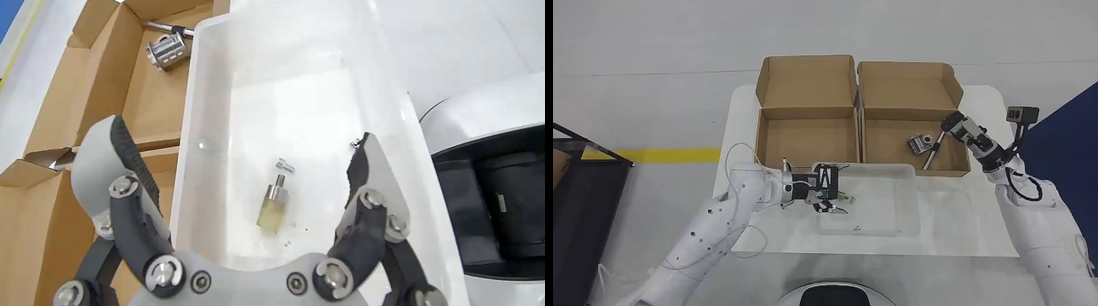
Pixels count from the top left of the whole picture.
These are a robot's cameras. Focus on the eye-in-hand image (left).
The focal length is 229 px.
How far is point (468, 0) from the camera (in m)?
0.913
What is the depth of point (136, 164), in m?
0.105
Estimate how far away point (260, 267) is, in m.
0.243
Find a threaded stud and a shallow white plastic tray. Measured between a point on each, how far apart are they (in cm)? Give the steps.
Threaded stud: at (274, 204), depth ≈ 24.3 cm
Shallow white plastic tray: at (197, 95), depth ≈ 25.7 cm
Difference across the image ≈ 14.5 cm
Depth difference = 25.7 − 24.3 = 1.4 cm
Straight-line distance = √(difference across the image² + depth difference²) = √(14.5² + 1.4²) = 14.6 cm
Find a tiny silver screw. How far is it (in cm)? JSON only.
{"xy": [284, 165], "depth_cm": 27.3}
